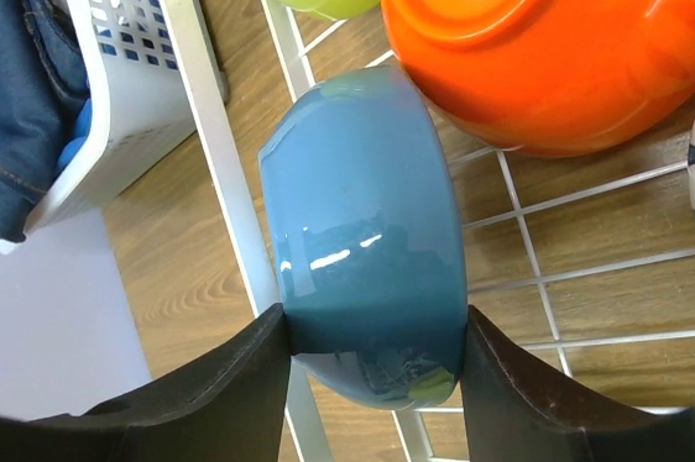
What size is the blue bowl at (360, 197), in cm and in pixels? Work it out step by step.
Real span ≈ 9.6 cm
Edge pixels: (340, 77), (395, 408)
Apparent span = √((395 - 340)² + (408 - 77)²) = 336 px
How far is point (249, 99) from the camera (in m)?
0.343
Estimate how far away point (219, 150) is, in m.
0.194
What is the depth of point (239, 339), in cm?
11.3
